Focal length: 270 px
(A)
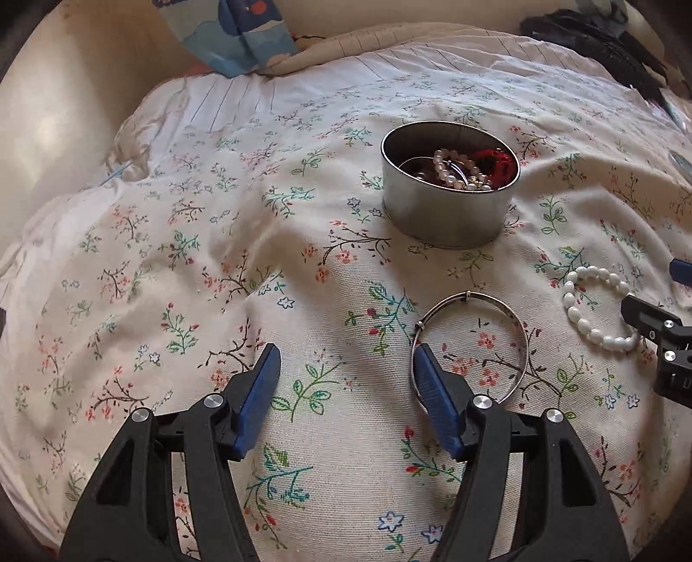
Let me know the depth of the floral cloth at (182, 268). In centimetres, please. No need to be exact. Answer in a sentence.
In this image, the depth of the floral cloth at (182, 268) is roughly 21 cm.
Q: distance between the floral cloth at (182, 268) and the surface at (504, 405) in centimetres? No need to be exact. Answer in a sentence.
The distance separating the floral cloth at (182, 268) and the surface at (504, 405) is roughly 26 cm.
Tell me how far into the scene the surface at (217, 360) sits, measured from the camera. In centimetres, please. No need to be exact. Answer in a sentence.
In this image, the depth of the surface at (217, 360) is roughly 14 cm.
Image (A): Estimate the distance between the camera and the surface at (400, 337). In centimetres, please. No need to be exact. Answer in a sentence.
Looking through the camera, the surface at (400, 337) is about 13 cm away.
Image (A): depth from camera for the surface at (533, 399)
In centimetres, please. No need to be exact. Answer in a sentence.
The camera is separated from the surface at (533, 399) by 9 cm.
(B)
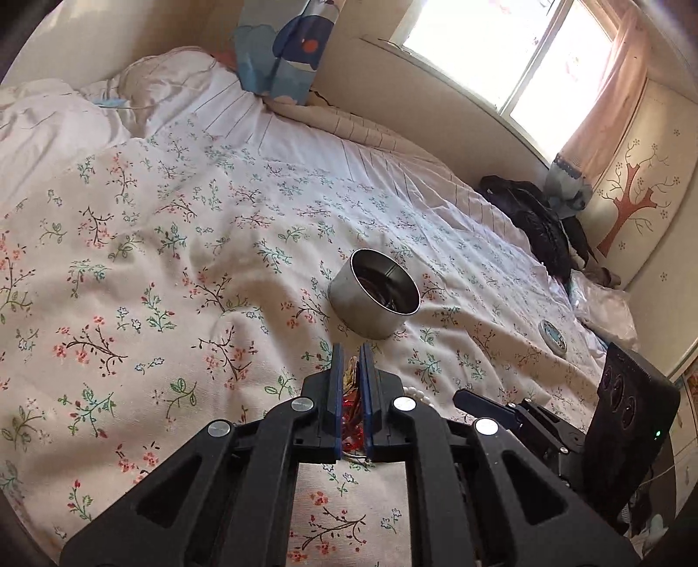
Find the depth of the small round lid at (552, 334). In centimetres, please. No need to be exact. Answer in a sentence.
The small round lid at (552, 334) is at a depth of 48 cm.
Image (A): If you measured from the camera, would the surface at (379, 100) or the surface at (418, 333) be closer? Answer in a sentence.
Of the surface at (379, 100) and the surface at (418, 333), the one in front from the camera's view is the surface at (418, 333).
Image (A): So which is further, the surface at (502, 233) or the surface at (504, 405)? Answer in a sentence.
Between the surface at (502, 233) and the surface at (504, 405), the one lying at greater depth is the surface at (502, 233).
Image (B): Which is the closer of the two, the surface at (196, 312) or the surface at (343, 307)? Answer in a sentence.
When the surface at (196, 312) and the surface at (343, 307) are compared by distance to the camera, the closer is the surface at (196, 312).
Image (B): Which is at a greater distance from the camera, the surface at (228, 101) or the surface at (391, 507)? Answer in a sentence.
Of the two, the surface at (228, 101) and the surface at (391, 507), the farther is the surface at (228, 101).
